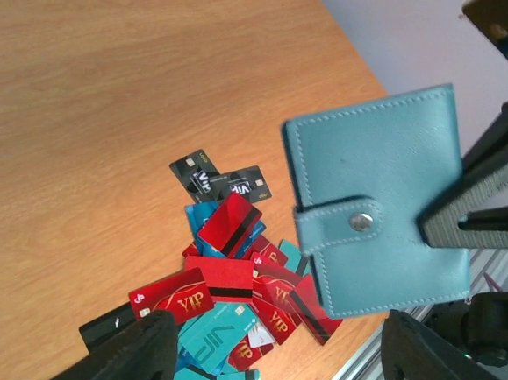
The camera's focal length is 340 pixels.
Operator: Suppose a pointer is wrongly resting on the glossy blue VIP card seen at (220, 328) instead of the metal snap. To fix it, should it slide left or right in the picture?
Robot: right
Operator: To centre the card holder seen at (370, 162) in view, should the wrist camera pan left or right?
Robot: right
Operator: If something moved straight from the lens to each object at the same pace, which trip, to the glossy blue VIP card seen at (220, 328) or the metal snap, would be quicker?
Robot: the metal snap
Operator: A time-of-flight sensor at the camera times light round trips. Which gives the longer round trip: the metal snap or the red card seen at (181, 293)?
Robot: the red card
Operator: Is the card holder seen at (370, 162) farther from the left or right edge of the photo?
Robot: left
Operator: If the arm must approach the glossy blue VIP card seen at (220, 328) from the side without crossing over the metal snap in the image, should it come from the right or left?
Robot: left
